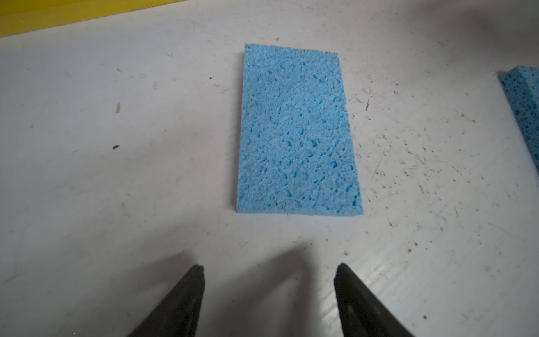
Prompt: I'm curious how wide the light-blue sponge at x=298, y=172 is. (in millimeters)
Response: 74 mm

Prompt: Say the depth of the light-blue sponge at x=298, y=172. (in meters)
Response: 0.118 m

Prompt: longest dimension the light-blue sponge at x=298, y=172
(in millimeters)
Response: 118 mm

